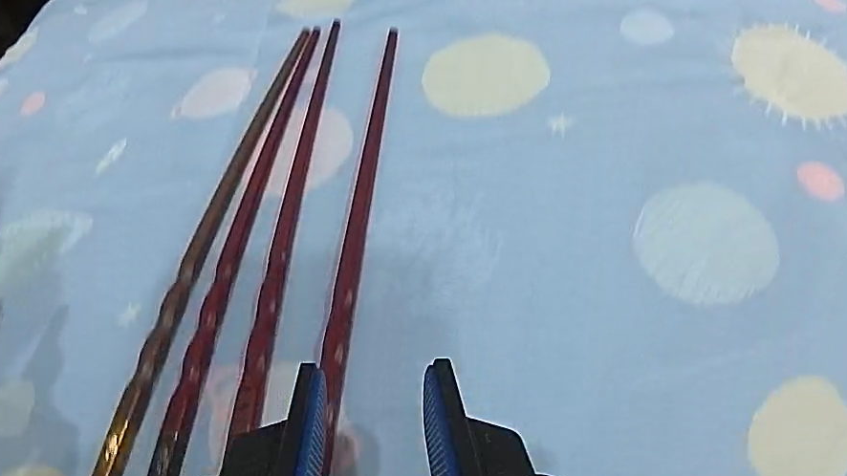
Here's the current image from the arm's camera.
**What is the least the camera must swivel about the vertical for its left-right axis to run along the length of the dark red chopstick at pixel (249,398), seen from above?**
87°

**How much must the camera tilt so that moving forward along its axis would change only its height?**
38°

